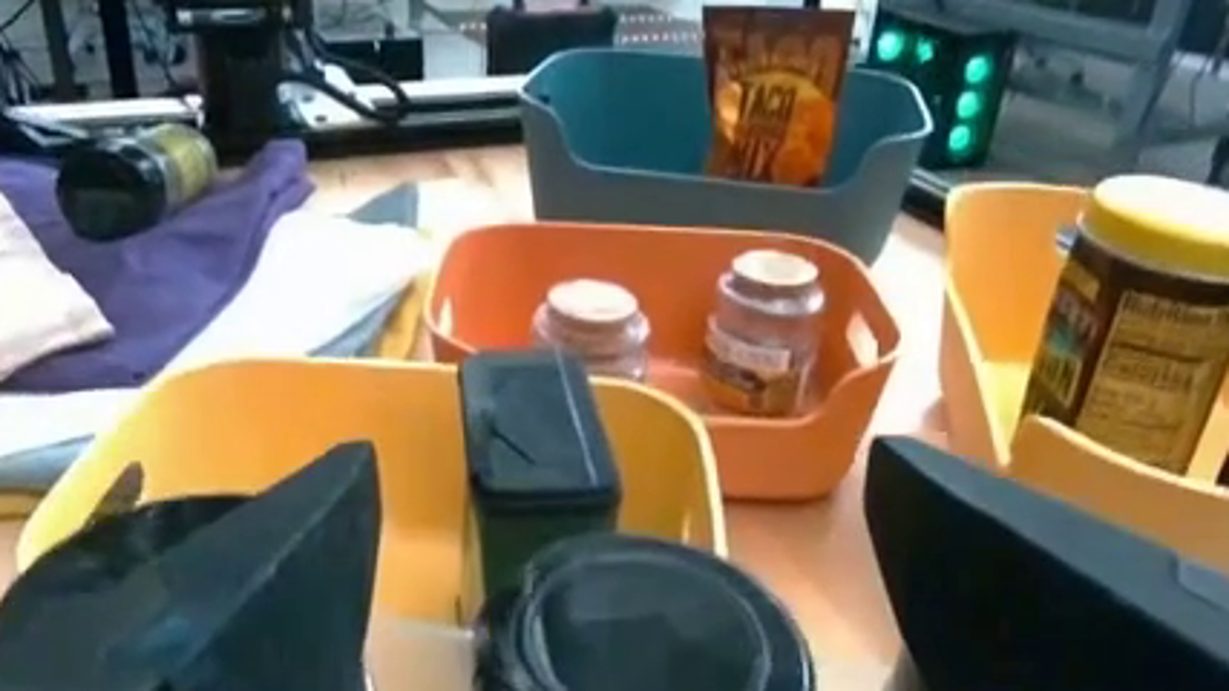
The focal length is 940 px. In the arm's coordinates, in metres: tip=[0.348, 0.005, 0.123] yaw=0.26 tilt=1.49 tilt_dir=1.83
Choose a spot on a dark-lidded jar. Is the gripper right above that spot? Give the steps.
Dark-lidded jar: pixel (640, 649)
Where the gripper would land: (617, 543)
Offset right in the image ≈ 0.001 m
Offset up in the image ≈ -0.016 m
Image right, in the arm's axes = (cos(yaw), sin(yaw)) = (cos(0.26), sin(0.26)) = (0.966, 0.257)
Image up, in the arm's axes = (-sin(yaw), cos(yaw)) = (-0.257, 0.966)
Move = offset right * image right + offset up * image up = 0.001 * (0.966, 0.257) + (-0.016) * (-0.257, 0.966) = (0.005, -0.015) m
Goal = tip + move = (0.348, 0.005) + (0.005, -0.015) = (0.353, -0.010) m
Length of the move = sqrt(0.005^2 + (-0.015)^2) = 0.016 m
Lined up (within 0.02 m)? 0.016 < 0.02, so yes
